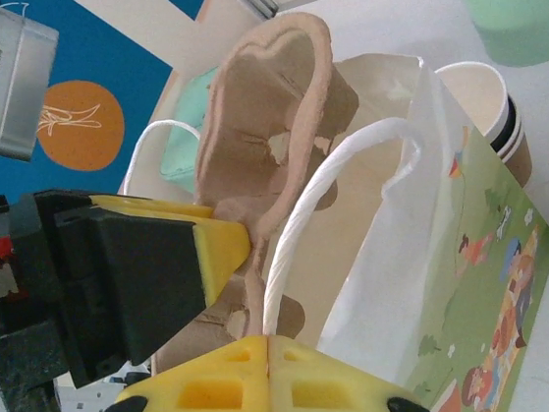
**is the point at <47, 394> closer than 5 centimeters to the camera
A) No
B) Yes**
A) No

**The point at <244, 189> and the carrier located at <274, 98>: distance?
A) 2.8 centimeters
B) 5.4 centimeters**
B) 5.4 centimeters

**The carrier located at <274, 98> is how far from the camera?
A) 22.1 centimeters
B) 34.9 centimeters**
A) 22.1 centimeters

